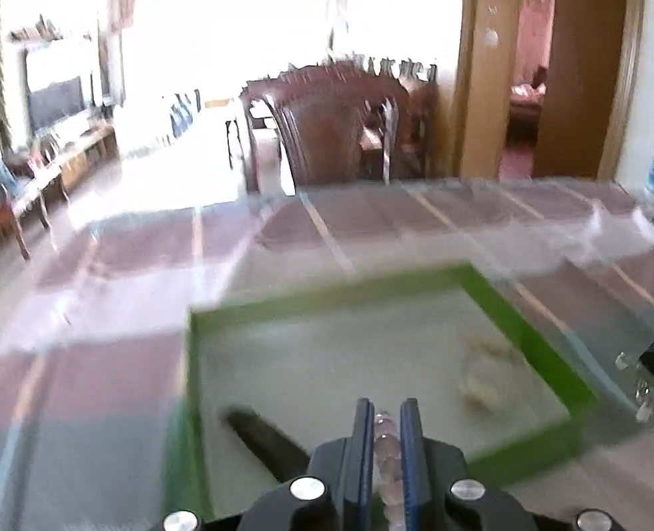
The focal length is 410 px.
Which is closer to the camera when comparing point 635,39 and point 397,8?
point 635,39

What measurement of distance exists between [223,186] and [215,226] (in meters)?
2.593

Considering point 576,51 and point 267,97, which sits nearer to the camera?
point 267,97

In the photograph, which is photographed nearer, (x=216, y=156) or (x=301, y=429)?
(x=301, y=429)

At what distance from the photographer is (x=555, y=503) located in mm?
235

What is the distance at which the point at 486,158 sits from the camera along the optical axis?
2.280 metres

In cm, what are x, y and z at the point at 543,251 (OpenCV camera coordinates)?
(33.0, -2.8, 56.9)

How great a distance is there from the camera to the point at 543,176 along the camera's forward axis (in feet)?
10.288

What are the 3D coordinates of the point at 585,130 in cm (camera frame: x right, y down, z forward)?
(192.9, -110.1, 258.0)

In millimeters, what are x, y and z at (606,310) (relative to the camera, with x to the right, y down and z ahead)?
(353, 51, 433)

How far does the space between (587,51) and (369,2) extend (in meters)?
2.534

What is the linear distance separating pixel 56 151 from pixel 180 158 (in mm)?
1326

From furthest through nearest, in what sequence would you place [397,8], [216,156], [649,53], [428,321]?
[216,156], [397,8], [649,53], [428,321]

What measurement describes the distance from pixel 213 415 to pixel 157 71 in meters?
5.770

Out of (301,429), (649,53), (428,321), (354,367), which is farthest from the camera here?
(649,53)

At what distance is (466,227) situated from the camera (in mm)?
640

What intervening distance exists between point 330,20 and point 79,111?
3.461m

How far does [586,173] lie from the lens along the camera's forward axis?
105.88 inches

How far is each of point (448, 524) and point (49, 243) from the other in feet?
10.450

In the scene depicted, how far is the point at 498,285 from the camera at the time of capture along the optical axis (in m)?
0.493

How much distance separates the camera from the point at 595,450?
0.878 feet

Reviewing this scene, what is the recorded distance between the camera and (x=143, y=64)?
4.734 m

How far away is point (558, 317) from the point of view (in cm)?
43.2
